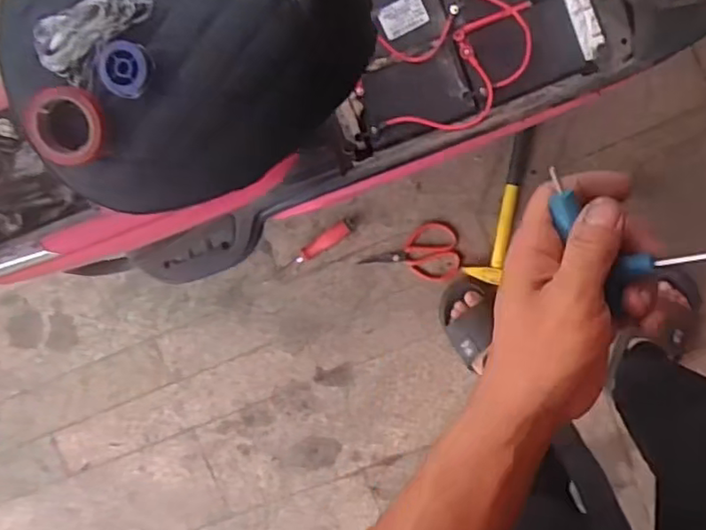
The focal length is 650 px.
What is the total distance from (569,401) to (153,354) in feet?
3.783

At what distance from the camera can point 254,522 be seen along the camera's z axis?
1327 millimetres

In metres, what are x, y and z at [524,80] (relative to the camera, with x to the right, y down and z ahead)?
(0.229, -0.246, 0.846)

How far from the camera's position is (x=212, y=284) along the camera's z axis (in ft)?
4.118

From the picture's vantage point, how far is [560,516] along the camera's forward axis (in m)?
0.540

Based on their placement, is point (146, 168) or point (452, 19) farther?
point (452, 19)

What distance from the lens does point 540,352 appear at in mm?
298

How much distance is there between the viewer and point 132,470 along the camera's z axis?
134.0cm

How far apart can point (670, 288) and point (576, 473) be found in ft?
2.056

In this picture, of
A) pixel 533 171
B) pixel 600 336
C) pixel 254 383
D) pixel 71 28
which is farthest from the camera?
pixel 254 383

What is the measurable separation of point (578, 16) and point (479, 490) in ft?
2.306

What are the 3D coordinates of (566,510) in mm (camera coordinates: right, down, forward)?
(183, 210, 541)

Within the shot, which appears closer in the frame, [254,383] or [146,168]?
[146,168]

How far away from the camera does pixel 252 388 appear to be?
133.2 centimetres

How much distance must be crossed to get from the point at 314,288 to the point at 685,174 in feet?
2.336

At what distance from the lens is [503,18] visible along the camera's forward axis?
0.830m

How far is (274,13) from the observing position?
48.2cm

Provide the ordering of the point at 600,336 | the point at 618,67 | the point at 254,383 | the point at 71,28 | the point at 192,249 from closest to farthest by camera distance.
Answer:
the point at 600,336, the point at 71,28, the point at 618,67, the point at 192,249, the point at 254,383

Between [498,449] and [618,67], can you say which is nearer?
[498,449]

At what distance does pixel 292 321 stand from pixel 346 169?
0.494m

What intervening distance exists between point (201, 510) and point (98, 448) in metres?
0.243

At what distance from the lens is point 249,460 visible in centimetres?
130.3

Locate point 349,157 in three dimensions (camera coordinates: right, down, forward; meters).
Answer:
(-0.005, -0.146, 0.883)
